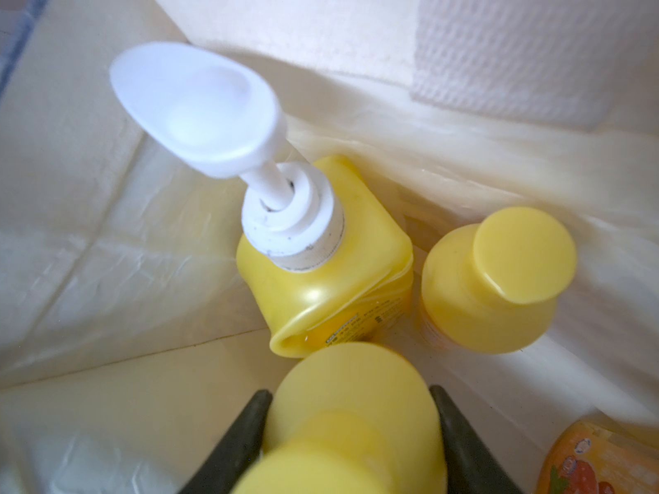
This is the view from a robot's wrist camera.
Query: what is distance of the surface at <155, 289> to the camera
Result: Approximately 124 mm
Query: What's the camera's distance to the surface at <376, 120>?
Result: Approximately 80 mm
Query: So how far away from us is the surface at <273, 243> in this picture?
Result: Approximately 94 mm
